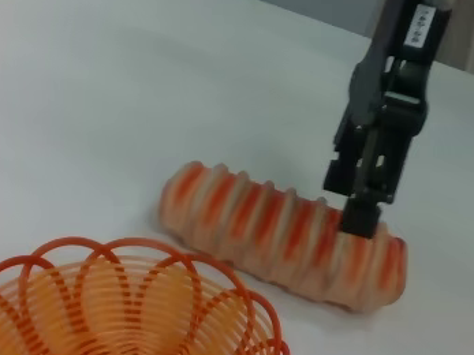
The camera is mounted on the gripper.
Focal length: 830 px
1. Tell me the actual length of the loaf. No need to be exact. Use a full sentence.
The true length of the loaf, not its pixel size, is 14 centimeters.
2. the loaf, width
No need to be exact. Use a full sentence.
Width-wise, the loaf comes in at 5 centimeters.
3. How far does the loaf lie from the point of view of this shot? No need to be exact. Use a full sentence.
Looking through the camera, the loaf is about 45 centimeters away.
